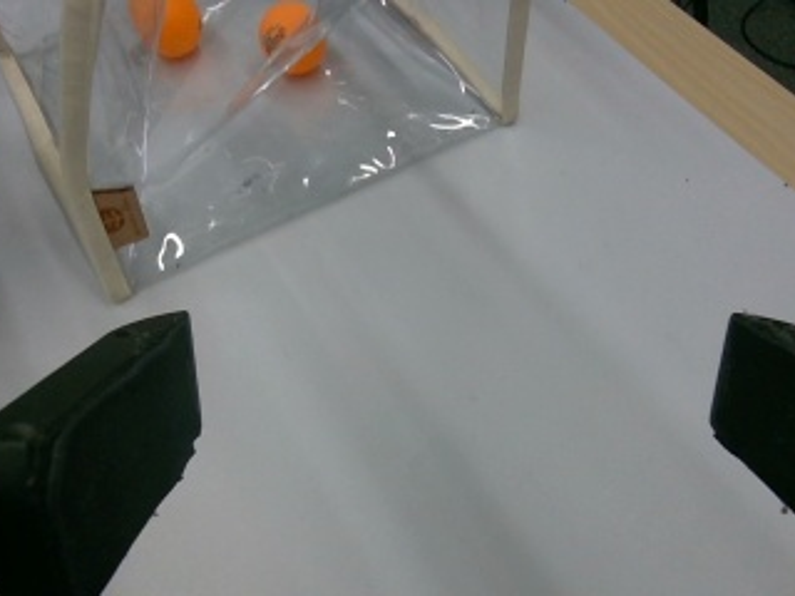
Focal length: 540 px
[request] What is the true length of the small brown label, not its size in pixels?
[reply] about 2.6 centimetres
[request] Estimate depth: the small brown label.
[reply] about 24.4 centimetres
